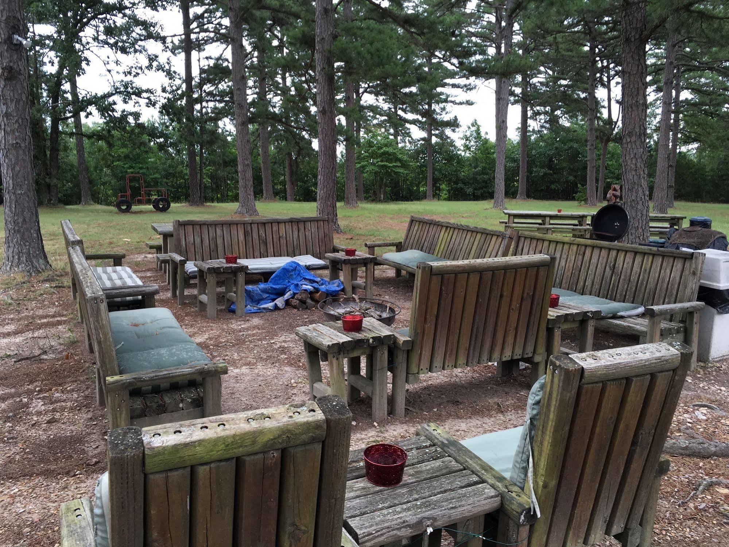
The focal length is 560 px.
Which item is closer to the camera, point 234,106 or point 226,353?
point 226,353

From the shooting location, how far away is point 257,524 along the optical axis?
1.20 meters

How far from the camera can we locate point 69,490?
278cm

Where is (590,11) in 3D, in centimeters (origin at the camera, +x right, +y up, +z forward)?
(603, 696, 1484)

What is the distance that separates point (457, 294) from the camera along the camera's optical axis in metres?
3.49

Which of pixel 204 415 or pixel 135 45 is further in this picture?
pixel 135 45

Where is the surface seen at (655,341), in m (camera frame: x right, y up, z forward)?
(2.25, -0.52, 4.30)

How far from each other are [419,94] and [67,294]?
14107 millimetres

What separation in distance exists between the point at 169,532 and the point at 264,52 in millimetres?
23679

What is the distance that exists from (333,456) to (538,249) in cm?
546

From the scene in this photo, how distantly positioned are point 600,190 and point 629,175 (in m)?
23.2

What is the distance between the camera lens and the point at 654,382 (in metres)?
1.64

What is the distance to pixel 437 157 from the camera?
38906 millimetres

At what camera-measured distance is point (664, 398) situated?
1.69 m

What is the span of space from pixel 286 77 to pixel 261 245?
1934 centimetres

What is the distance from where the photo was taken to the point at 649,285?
16.5ft

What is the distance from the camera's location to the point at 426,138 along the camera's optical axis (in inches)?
1389

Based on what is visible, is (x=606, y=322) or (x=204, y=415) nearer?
(x=204, y=415)

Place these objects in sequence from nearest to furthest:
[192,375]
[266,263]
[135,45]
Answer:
[192,375], [266,263], [135,45]

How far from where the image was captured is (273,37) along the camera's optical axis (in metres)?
19.0

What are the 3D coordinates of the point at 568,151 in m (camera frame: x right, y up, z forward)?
(13.66, 8.16, 37.34)

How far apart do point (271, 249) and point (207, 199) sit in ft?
95.8

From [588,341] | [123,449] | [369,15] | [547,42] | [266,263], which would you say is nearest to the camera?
[123,449]
